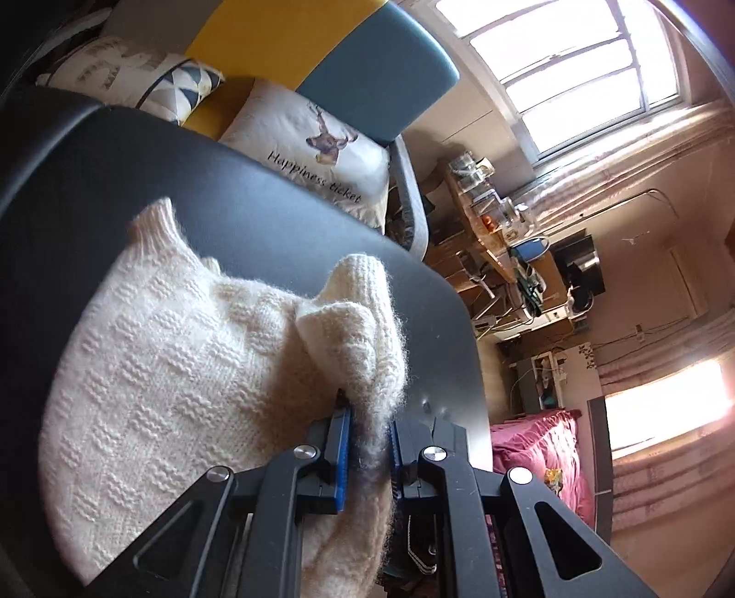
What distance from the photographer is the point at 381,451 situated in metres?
0.097

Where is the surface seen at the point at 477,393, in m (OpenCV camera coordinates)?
(0.249, 0.159, 0.589)

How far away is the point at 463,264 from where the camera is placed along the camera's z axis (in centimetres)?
118.7

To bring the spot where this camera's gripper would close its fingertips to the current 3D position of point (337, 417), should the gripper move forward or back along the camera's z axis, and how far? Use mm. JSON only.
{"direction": "back", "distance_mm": 34}

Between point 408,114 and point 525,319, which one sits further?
point 525,319

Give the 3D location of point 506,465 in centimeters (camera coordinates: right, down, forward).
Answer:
(45.1, 46.0, 74.6)

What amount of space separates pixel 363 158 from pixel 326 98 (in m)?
0.238

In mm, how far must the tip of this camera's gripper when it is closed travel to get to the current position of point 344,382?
25

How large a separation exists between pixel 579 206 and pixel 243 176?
1.642 metres

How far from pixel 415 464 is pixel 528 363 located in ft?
8.668

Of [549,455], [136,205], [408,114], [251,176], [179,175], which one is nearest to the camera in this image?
[136,205]

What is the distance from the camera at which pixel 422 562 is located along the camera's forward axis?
14.7cm

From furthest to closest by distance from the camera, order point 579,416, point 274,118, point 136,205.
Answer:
point 579,416 > point 274,118 > point 136,205

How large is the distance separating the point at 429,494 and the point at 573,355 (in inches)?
110.13

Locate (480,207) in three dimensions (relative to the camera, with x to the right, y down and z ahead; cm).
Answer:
(48.7, -49.3, 107.4)

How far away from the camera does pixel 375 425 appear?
0.328 feet

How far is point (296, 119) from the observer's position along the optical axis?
551 mm

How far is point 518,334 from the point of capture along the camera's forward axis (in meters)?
2.159

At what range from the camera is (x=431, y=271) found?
616 millimetres

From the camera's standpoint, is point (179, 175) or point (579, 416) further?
point (579, 416)

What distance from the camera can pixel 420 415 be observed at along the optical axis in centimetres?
41.7

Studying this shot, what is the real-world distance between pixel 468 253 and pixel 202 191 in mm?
1246

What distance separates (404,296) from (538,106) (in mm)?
1339

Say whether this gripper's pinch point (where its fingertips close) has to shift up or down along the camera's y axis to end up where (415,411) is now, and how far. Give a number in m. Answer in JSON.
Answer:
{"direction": "down", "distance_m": 0.102}

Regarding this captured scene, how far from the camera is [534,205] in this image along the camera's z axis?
121.8 centimetres

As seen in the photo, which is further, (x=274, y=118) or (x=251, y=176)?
(x=274, y=118)

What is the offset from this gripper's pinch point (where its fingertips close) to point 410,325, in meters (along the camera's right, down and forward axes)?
(0.075, -0.029, 0.348)
